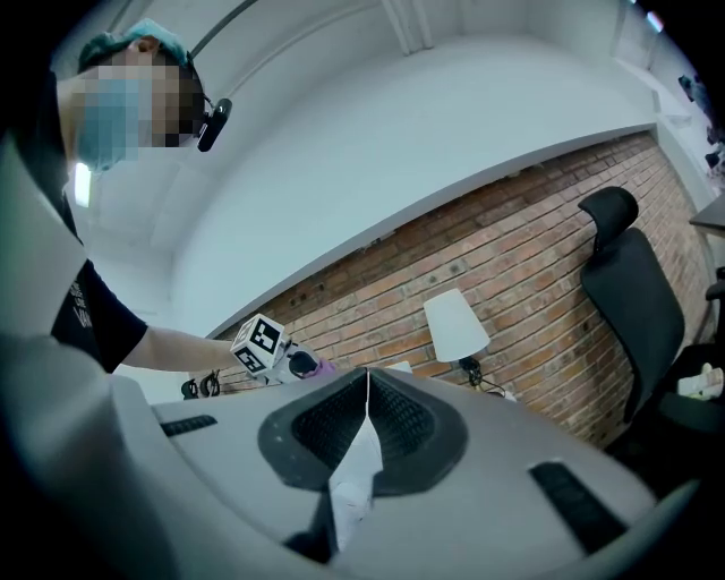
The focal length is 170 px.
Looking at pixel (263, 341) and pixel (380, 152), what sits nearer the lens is pixel (263, 341).
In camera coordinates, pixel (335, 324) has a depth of 72.1 cm.
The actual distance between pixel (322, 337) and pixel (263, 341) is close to 49.5 cm.
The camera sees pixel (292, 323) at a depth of 81.5 cm.
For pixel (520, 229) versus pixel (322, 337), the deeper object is pixel (322, 337).
